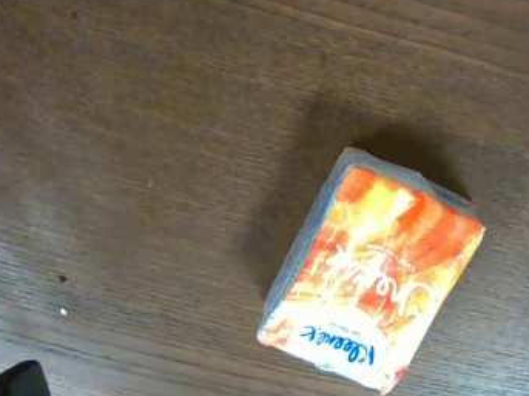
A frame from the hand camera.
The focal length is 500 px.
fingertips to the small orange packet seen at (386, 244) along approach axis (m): 0.07
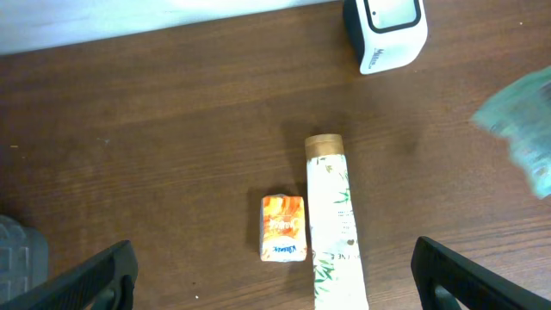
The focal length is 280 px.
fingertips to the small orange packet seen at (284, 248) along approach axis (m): 0.18
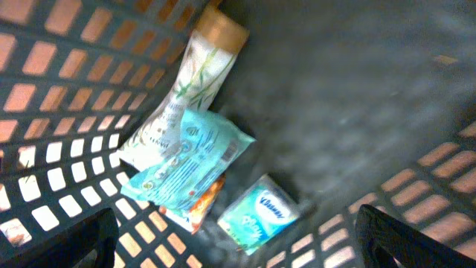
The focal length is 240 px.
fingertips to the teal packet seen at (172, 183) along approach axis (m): 0.14
